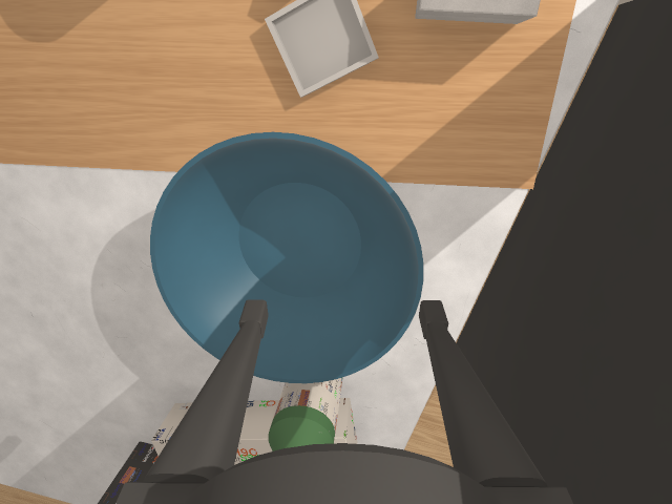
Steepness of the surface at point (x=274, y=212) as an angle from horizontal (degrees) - 0 deg
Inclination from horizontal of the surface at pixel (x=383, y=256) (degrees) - 48 deg
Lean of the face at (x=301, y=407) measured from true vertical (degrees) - 0 deg
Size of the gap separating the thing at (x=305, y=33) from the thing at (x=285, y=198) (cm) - 4.7 cm
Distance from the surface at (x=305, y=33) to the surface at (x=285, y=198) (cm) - 14.4 cm
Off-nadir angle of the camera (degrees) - 25 deg
